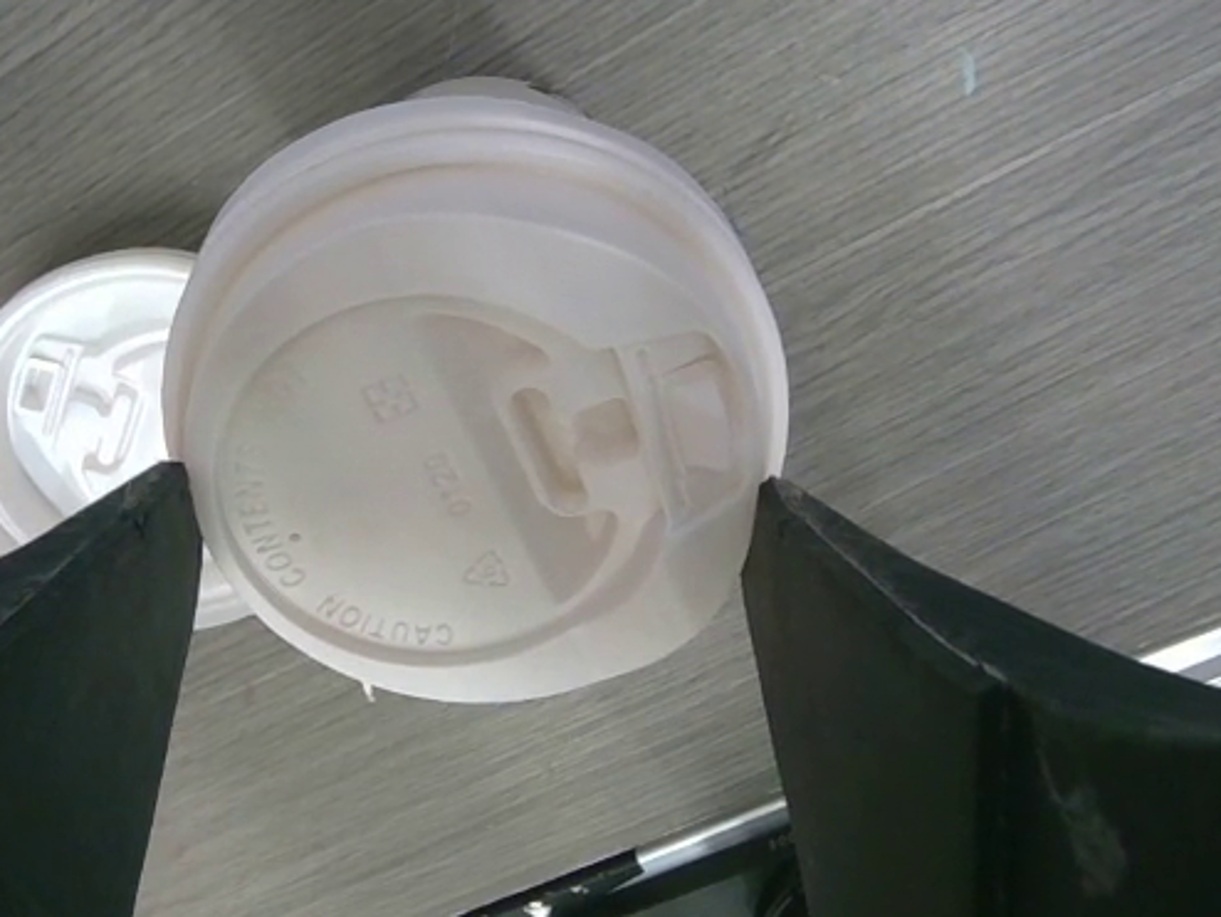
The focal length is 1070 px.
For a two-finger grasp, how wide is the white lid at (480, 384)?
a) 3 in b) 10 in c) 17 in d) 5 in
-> a
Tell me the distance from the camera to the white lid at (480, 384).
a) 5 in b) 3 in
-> a
